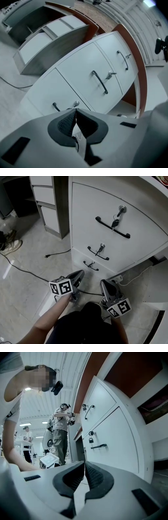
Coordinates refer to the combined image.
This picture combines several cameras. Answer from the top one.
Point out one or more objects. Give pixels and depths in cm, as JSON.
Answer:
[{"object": "lock", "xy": [76, 103], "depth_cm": 18.6}, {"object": "short dark handle", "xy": [55, 106], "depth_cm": 15.0}]

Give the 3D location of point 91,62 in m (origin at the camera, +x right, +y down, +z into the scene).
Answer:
(0.030, -0.083, 0.184)

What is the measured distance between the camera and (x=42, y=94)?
0.148m

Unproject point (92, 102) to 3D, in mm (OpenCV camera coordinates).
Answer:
(37, 79, 205)

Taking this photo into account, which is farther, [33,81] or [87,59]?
[33,81]

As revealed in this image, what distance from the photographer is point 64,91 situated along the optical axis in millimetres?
169

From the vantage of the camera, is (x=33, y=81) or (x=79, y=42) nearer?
(x=33, y=81)

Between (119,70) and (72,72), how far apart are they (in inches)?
9.12

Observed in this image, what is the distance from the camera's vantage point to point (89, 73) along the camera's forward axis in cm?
18.7

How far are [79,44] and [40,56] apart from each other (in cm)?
51.7

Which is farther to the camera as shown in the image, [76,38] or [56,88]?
[76,38]

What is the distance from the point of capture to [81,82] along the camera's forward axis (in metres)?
0.183

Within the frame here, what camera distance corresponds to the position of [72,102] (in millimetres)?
182

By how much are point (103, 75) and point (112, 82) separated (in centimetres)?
6.0

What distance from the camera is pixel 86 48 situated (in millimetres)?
173

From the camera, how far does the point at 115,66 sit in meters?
0.217

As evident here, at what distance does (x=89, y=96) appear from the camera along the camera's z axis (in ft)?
0.648

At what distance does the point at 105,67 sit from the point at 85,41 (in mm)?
538
